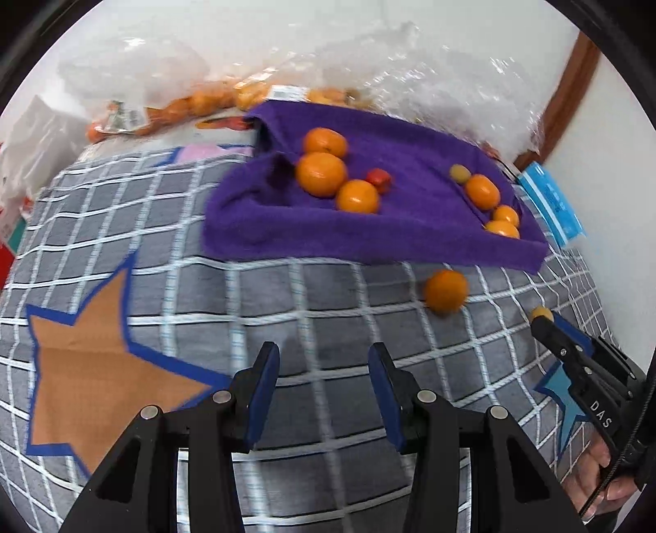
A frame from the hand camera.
Operator: Distance of the spot at pixel (x=210, y=385) from the lens, in inches?
Robot: ~4.5 in
Operator: How far does the small greenish fruit at pixel (x=460, y=173) lie from the point of view of this shot, in inches?
Robot: ~10.2 in
Operator: Would you say the spot at pixel (x=245, y=396) sits under 2 in away from the camera?
Robot: no
Operator: Can you tell how far the spot at pixel (x=477, y=183) is from the camera, in inches?
Robot: ~9.2 in
Operator: Please report the distance between the lens and the spot at pixel (x=335, y=136). Report lengths in inches.
Robot: ~8.3 in
Operator: Along the viewing direction, how far away is the spot at pixel (x=495, y=111), in inches?
Robot: ~9.7 in
